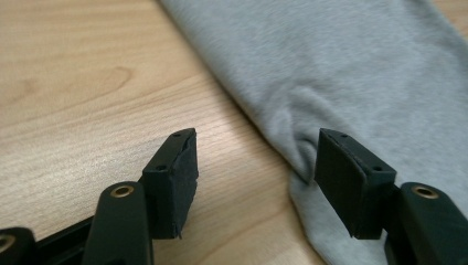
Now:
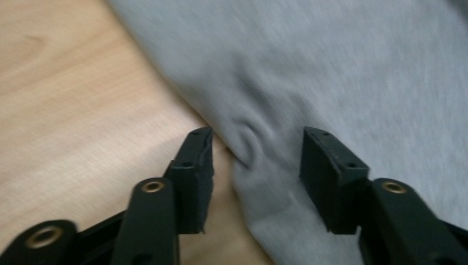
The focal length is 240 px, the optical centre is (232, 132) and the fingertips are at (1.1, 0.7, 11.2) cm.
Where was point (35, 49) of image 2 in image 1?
[123, 79]
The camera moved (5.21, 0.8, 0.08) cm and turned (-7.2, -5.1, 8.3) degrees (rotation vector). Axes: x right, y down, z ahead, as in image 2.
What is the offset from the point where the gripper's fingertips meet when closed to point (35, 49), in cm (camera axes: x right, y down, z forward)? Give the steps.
In image 1: (123, 79)
Lens distortion: small
Without the rotation = (123, 79) rotated by (7.2, 5.1, -8.3) degrees = (136, 64)
Disparity in x = 136 - 35 = 101 px
Pixels from centre = 136 - 232 = -96 px
Depth = (focal length × move right - pixels from centre × move ahead) / disparity = (240 × 5.21 - (-96) × 0.08) / 101 = (1250.4 - (-7.68)) / 101 = 1258.08 / 101 = 12.5 cm
Right of the camera ≈ -10.4 cm
Down from the camera ≈ -4.4 cm
From the fingertips = (right, down, depth) - fingertips = (-10.4, -4.4, 12.5) - (1.1, 0.7, 11.2) = (-11.5, -5.1, 1.3) cm
Would the fingertips close on that exact spot? no
